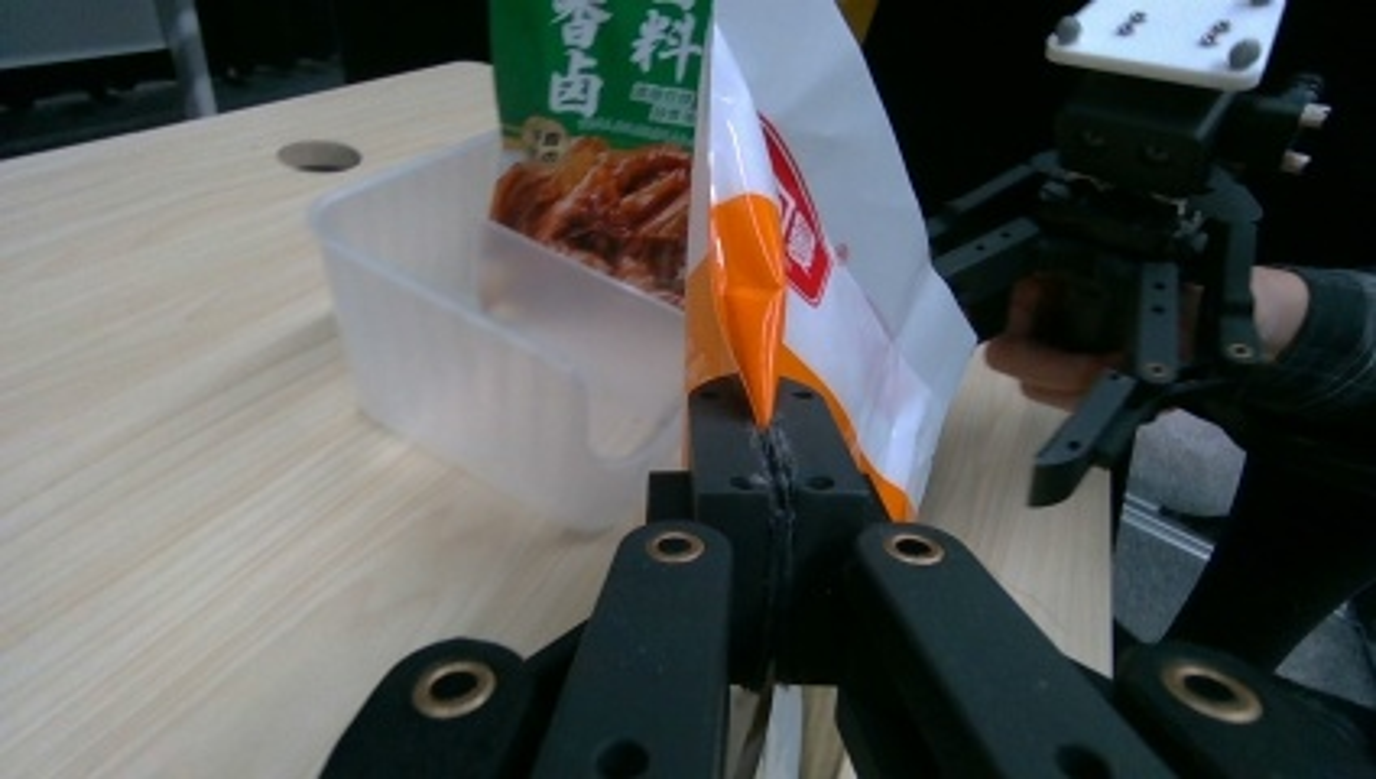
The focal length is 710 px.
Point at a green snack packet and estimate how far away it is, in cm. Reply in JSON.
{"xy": [595, 56], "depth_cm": 29.3}
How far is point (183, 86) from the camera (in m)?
1.505
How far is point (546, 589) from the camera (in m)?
0.253
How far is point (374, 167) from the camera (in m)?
0.465
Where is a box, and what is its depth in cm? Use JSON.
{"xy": [514, 355], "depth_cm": 22.0}
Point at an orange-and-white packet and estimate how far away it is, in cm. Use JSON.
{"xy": [822, 309], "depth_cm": 14.3}
